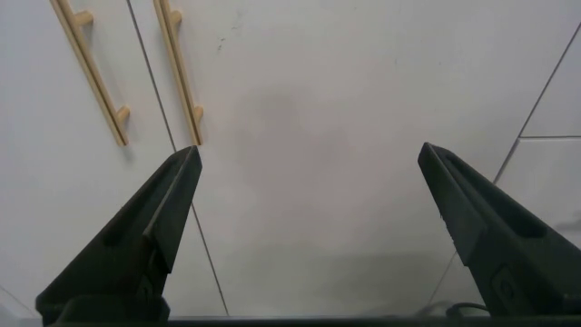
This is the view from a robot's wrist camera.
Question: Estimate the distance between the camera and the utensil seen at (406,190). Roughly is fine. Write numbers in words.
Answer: Utensil not found.

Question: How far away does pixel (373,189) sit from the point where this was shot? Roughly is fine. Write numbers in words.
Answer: Three hundred sixty-seven millimetres.

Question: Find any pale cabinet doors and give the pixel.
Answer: (317,136)

